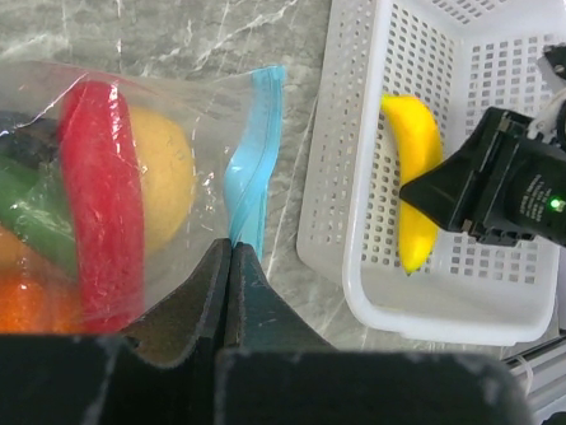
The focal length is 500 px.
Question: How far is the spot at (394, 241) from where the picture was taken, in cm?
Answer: 48.4 centimetres.

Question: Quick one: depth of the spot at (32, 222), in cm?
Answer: 20.5 centimetres.

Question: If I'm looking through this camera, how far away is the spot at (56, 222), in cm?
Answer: 20.8 centimetres.

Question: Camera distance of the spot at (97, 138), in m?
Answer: 0.207 metres.

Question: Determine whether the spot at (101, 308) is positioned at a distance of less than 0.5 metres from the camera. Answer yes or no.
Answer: Yes.

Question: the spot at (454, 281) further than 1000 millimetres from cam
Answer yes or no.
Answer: No.

